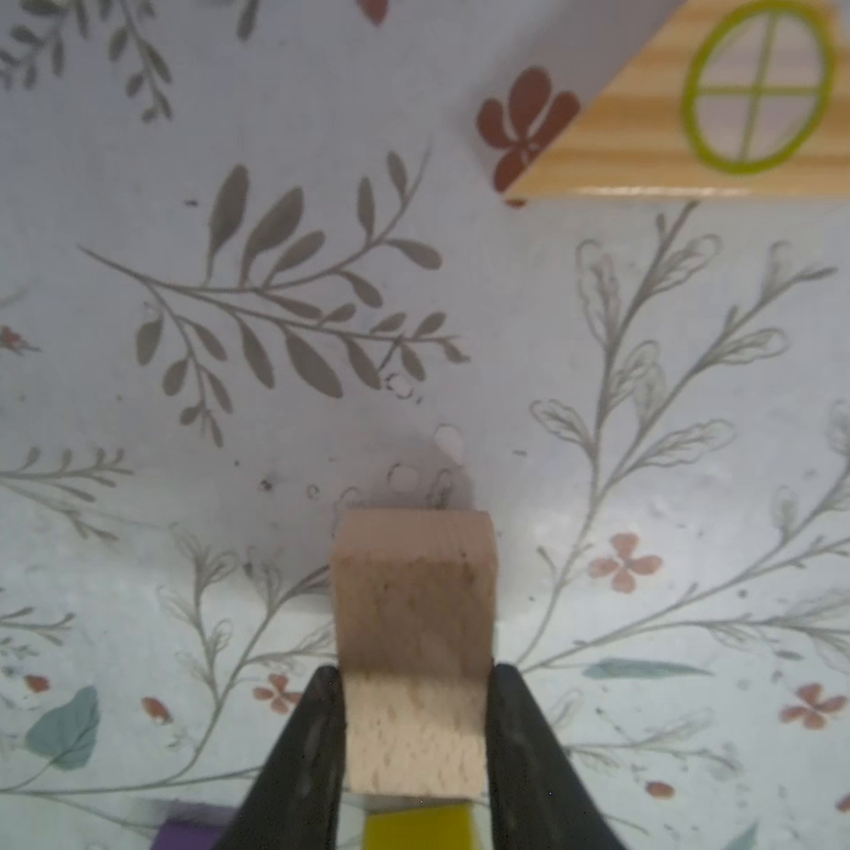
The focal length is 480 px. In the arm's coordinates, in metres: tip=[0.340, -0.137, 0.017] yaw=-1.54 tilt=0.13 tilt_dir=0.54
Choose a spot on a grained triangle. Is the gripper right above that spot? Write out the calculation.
Grained triangle: at (746, 108)
Where the gripper would land: (417, 697)
Gap right in the image ≈ 0.043 m
Gap up in the image ≈ 0.095 m
Image right, in the arm's axes = (cos(yaw), sin(yaw)) = (cos(-1.54), sin(-1.54)) = (0.031, -1.000)
Image up, in the arm's axes = (-sin(yaw), cos(yaw)) = (1.000, 0.031)
Move = gap right × image right + gap up × image up = 0.043 × (0.031, -1.000) + 0.095 × (1.000, 0.031) = (0.096, -0.040) m
New position = tip + move = (0.340, -0.137) + (0.096, -0.040) = (0.436, -0.177) m
Length of the move = √(0.096² + (-0.040)²) = 0.104 m
Lined up (within 0.02 m)? 0.104 ≥ 0.02, so no
